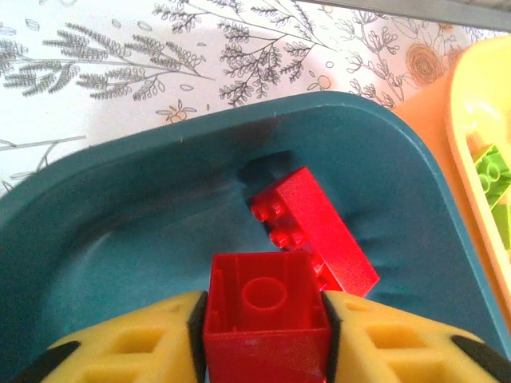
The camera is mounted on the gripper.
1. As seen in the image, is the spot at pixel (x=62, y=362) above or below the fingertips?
below
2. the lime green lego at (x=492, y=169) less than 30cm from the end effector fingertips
yes
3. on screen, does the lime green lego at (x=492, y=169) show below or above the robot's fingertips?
above
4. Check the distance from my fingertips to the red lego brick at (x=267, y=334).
approx. 0.7in
